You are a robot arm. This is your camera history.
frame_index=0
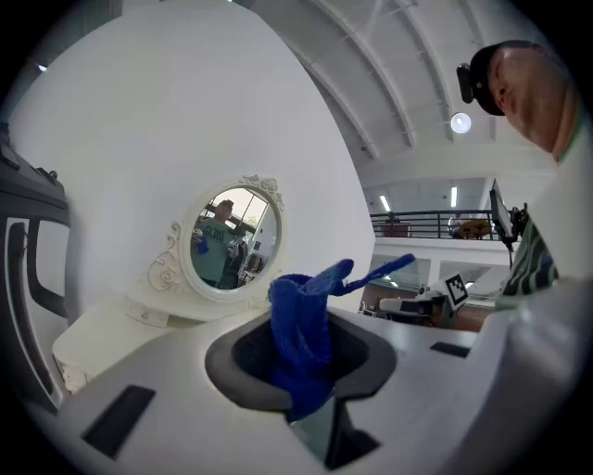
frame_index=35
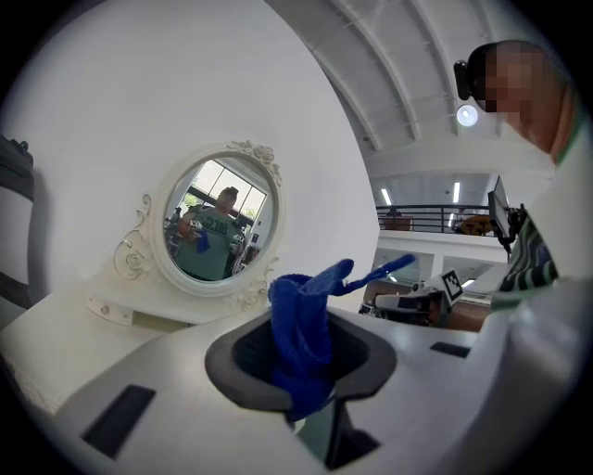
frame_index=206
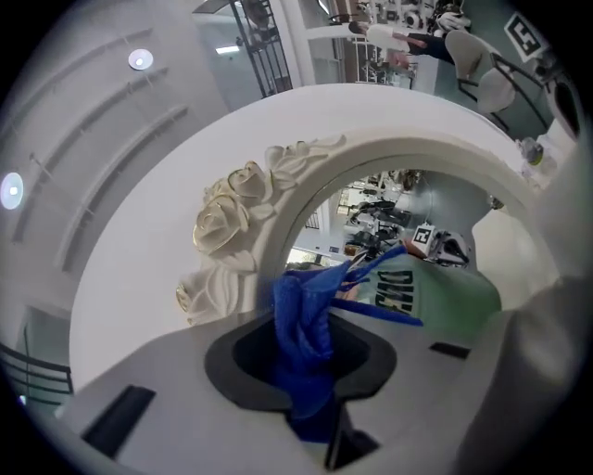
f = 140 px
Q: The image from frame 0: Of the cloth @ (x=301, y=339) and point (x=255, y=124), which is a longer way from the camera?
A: point (x=255, y=124)
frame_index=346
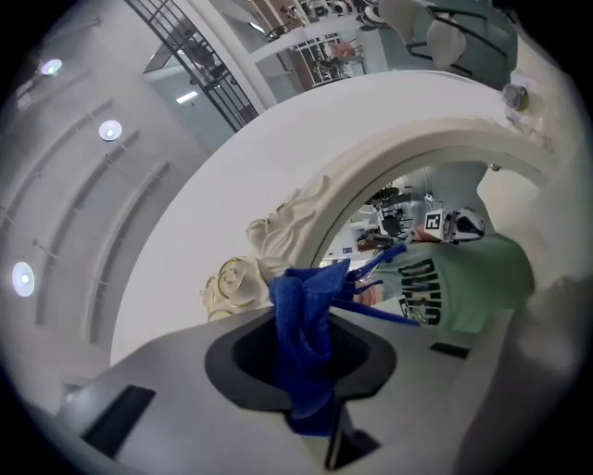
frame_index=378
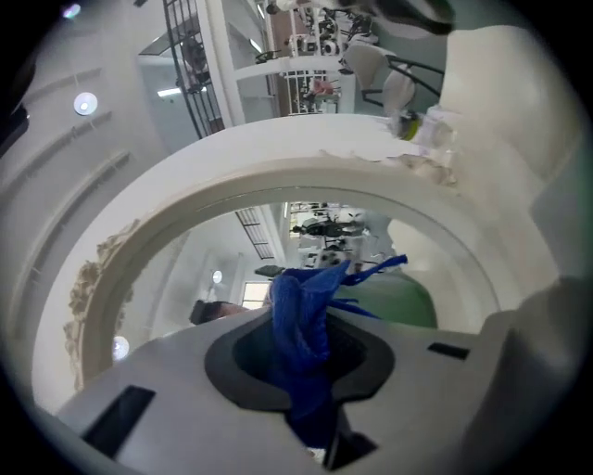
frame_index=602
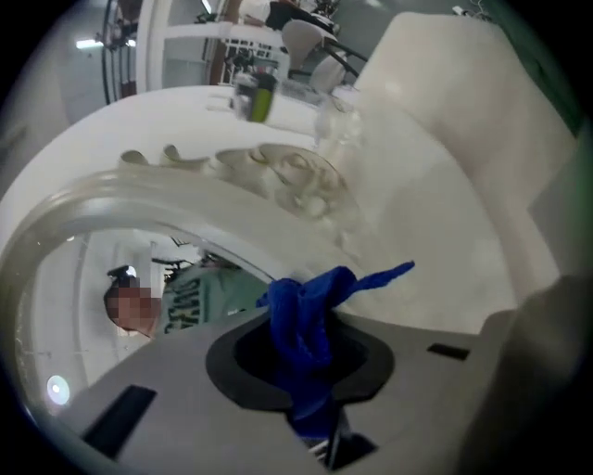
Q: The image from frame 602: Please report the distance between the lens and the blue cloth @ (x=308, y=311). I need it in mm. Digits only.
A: 74
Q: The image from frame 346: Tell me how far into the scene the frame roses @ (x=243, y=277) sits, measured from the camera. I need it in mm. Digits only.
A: 133
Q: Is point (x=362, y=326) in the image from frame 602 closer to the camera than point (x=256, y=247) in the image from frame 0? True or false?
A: True.
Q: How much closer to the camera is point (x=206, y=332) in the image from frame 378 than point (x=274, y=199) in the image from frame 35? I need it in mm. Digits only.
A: 617
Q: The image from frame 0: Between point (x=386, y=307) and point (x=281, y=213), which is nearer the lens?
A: point (x=386, y=307)
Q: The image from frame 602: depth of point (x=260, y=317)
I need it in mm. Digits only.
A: 75
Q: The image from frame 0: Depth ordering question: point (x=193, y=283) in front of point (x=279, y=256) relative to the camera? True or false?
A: True.
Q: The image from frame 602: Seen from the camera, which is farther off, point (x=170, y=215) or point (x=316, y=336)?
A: point (x=170, y=215)
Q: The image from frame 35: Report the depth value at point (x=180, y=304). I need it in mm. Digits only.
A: 417
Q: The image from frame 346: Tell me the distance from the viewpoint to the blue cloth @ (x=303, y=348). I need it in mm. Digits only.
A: 72
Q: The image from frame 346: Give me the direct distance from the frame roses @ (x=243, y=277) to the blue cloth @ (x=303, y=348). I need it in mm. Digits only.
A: 88
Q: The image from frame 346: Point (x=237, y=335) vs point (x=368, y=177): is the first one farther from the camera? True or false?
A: False.
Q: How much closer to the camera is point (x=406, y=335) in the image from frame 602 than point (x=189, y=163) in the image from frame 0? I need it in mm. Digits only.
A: 453
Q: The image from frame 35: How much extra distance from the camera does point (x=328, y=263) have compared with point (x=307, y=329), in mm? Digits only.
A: 916
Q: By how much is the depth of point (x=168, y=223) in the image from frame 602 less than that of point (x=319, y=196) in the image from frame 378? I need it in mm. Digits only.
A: 125
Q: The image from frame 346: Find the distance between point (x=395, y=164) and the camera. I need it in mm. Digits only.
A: 158
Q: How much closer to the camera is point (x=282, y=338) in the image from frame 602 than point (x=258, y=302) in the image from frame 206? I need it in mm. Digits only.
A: 22
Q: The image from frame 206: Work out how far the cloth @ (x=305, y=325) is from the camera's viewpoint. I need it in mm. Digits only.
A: 78
